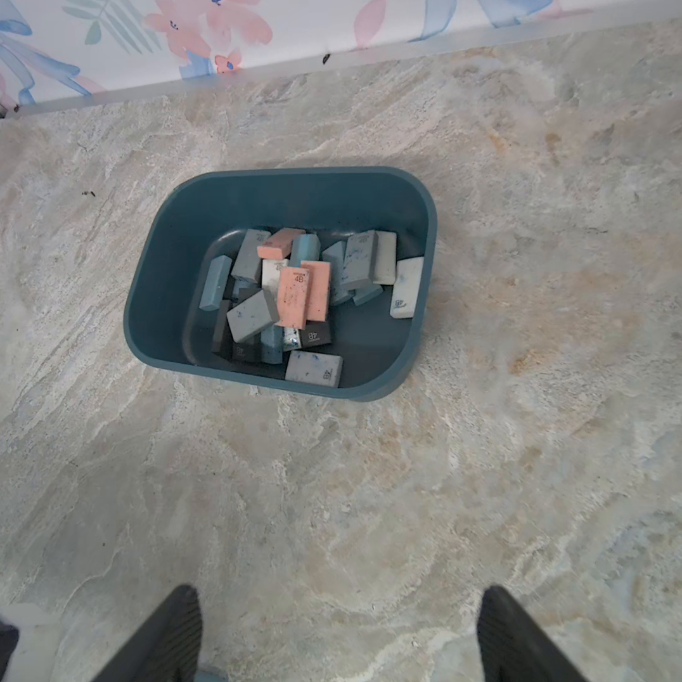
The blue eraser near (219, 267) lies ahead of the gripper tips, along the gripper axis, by 31.1 centimeters.
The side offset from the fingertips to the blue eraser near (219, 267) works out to 11.1 centimeters to the left.
